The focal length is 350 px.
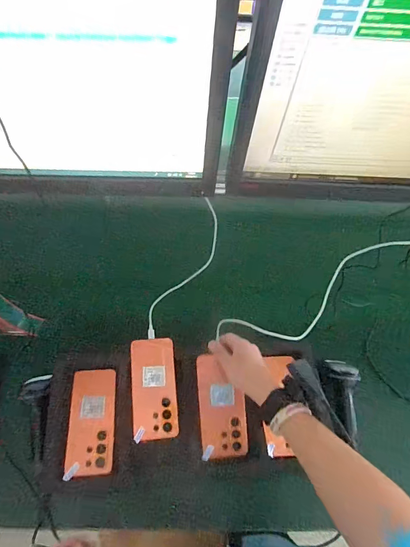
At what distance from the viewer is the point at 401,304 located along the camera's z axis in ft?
2.511

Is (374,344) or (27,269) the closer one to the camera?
(27,269)

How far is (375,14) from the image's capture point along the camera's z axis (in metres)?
0.266

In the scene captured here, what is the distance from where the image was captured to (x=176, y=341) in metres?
0.652

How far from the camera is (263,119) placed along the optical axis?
1.129 ft

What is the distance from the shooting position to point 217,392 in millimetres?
590

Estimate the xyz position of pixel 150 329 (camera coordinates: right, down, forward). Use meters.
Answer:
(-0.103, 0.105, 0.656)

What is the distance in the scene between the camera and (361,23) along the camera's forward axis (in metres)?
0.270

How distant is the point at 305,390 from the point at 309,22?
1.371 feet

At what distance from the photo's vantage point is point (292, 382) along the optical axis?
1.645 ft

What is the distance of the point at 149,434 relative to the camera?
59.2 centimetres

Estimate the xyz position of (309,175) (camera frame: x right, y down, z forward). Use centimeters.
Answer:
(12.1, -11.4, 41.3)

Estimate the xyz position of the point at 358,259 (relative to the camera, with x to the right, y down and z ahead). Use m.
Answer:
(0.272, -0.024, 0.643)

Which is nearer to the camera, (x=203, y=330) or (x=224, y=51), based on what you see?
(x=224, y=51)

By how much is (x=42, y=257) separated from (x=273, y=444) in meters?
0.559

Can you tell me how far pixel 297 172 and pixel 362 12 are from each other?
0.164m

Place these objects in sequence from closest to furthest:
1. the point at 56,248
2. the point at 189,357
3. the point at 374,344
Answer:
1. the point at 189,357
2. the point at 56,248
3. the point at 374,344

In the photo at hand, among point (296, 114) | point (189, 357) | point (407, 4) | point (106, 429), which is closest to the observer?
point (407, 4)

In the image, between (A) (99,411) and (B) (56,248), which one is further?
(B) (56,248)

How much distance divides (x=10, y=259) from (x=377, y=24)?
0.659 m

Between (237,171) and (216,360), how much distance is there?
319 mm

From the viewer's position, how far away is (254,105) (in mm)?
331

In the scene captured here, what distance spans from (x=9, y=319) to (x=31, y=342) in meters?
0.077
